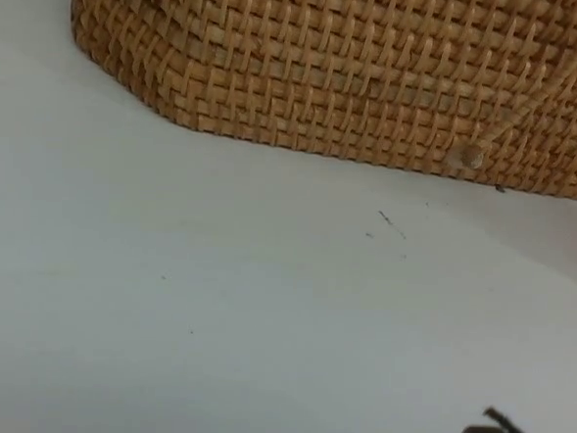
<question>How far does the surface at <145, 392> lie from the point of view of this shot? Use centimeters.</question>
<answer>Approx. 23.7 cm</answer>
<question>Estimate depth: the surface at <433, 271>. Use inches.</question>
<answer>Approx. 12.3 in</answer>
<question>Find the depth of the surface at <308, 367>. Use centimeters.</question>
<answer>Approx. 26.2 cm</answer>
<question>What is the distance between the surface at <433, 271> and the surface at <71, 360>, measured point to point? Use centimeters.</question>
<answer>Approx. 13.5 cm</answer>
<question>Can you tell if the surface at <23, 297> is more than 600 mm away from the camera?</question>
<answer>No</answer>
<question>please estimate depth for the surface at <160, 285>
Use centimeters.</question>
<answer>Approx. 26.7 cm</answer>
